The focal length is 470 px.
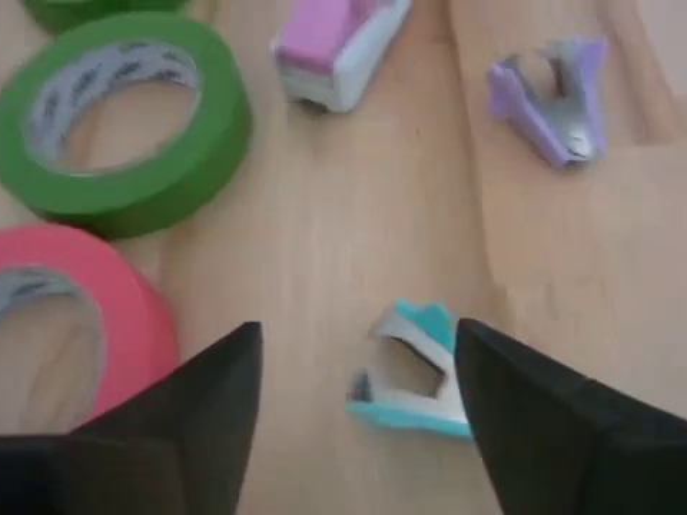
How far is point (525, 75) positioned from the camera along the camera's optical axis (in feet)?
0.756

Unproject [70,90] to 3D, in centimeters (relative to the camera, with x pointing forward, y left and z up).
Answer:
(22.4, 13.7, 8.4)

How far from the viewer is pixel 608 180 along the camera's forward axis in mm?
203

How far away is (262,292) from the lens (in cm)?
19.0

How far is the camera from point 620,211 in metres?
0.197

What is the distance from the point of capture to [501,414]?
0.281 feet

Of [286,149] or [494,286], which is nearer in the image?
[494,286]

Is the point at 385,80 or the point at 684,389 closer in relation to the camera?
the point at 684,389

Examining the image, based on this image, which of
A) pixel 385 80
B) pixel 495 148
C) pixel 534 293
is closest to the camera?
pixel 534 293

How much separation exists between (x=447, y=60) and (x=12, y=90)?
212 millimetres

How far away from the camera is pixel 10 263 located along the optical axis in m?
0.174

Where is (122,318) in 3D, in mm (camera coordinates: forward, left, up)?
(162, 80, -22)

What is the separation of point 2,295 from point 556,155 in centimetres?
23.9

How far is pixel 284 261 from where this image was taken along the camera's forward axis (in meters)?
0.196

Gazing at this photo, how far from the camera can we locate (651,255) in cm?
18.9

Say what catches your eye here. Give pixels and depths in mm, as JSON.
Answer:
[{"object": "teal stapler remover", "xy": [427, 411], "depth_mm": 153}]

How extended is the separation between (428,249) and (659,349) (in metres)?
0.090

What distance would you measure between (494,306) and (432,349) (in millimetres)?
40
